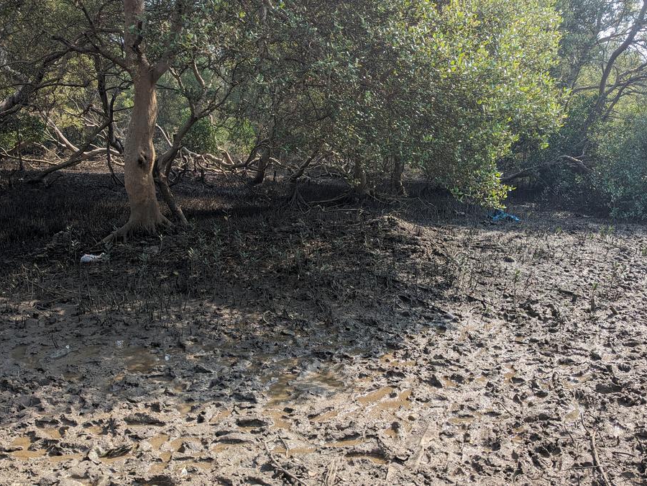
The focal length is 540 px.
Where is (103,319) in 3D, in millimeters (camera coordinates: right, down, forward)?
(-2099, 730, 5304)

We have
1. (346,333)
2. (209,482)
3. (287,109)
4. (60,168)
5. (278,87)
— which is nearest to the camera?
(209,482)

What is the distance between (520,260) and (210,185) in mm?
9069

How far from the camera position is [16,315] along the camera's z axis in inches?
210

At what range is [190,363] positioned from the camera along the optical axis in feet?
14.8

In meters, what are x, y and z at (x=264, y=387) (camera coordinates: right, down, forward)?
(-0.44, 1.09, 4.12)

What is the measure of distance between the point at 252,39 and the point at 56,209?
6308 millimetres

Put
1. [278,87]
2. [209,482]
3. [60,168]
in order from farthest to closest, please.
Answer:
[60,168] → [278,87] → [209,482]

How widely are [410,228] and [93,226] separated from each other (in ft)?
16.6

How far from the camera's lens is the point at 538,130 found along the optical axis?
40.4ft

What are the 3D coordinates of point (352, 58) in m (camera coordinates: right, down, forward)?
(0.33, -2.09, 6.16)

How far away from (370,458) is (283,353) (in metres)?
1.67

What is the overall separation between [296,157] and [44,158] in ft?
29.5

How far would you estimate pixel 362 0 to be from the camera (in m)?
6.26

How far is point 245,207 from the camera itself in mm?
10984

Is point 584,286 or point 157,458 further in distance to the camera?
point 584,286

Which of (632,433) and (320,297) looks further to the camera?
(320,297)

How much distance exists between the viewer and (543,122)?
27.2 feet

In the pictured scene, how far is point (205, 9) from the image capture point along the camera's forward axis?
17.9 feet

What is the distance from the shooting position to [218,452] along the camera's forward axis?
327 cm

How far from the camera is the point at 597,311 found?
231 inches

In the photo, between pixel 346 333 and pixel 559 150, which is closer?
pixel 346 333

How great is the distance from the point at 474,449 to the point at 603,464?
73cm
